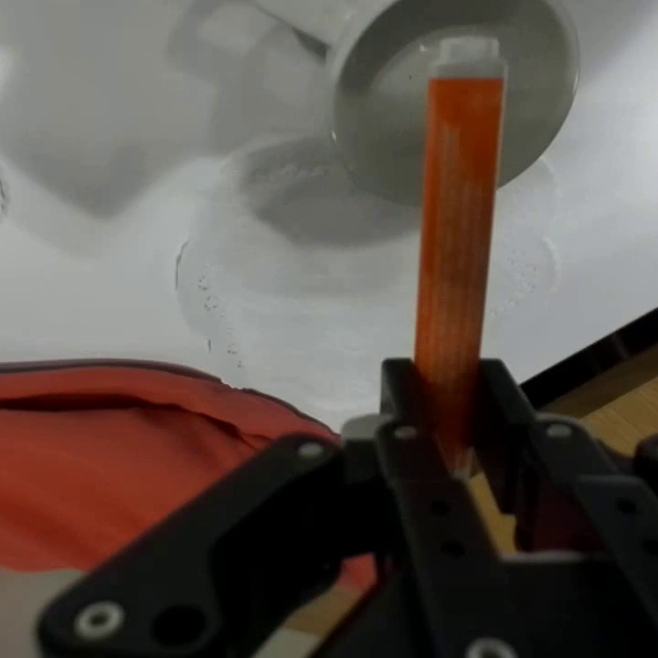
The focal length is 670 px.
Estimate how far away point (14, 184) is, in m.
0.356
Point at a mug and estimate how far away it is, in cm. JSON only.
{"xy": [381, 35], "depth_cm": 24.1}
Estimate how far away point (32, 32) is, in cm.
30.1
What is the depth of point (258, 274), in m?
0.420
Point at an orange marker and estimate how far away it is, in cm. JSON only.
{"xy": [466, 76], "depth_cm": 13.4}
